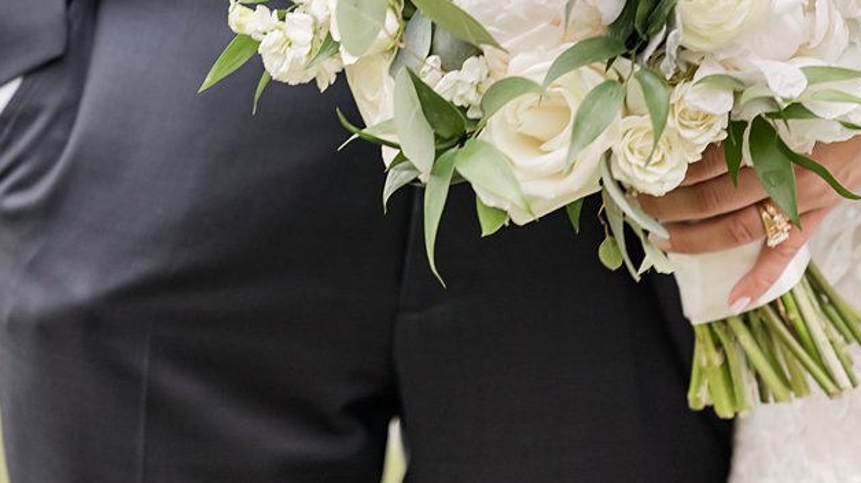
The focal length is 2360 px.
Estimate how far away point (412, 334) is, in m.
1.26
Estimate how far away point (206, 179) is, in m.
1.25
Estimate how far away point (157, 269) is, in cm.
125.8
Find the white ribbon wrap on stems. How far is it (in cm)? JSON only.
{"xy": [721, 279], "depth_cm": 114.3}
